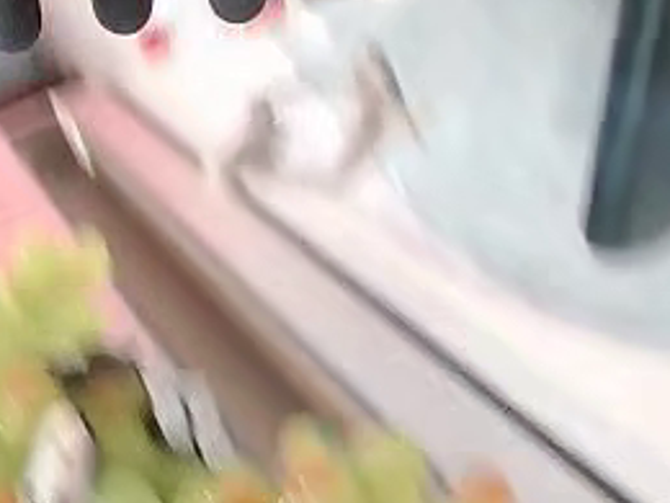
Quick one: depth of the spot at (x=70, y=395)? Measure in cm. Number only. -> 22.8
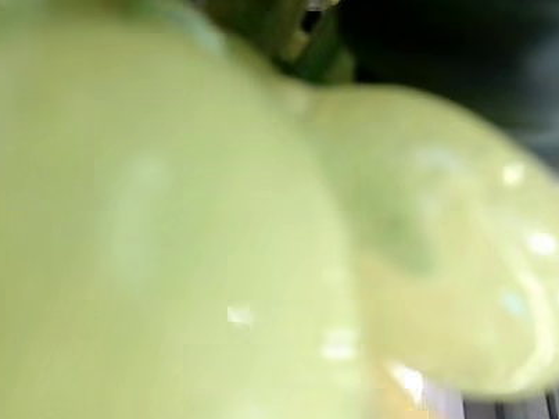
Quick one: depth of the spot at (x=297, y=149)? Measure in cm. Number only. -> 6.1
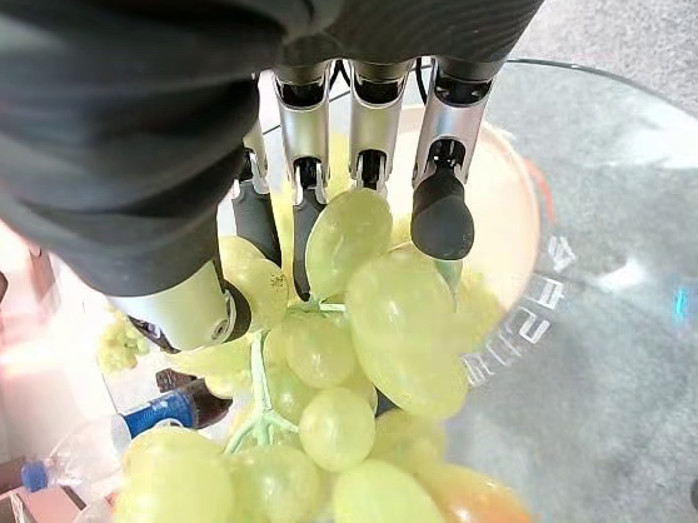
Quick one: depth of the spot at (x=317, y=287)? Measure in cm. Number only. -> 12.0
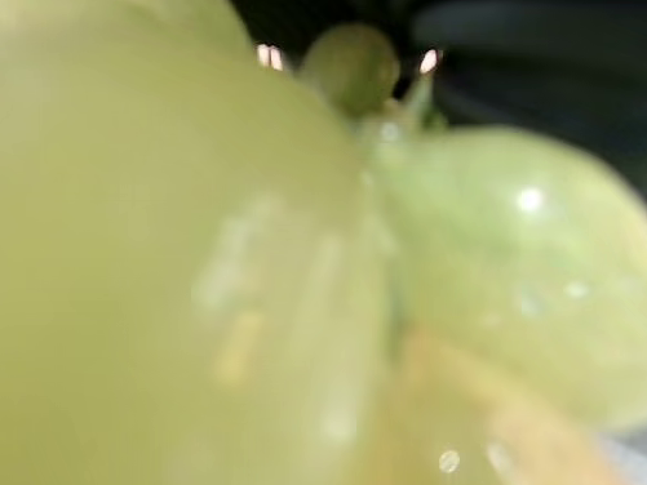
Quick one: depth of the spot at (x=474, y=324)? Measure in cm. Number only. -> 6.6
